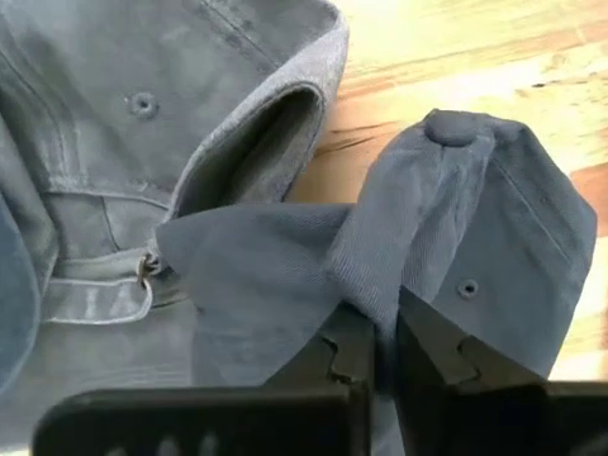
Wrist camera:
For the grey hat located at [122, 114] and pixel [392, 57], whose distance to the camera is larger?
pixel [392, 57]
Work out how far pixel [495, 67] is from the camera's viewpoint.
0.166 meters
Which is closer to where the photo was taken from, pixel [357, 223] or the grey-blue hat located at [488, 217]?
pixel [357, 223]
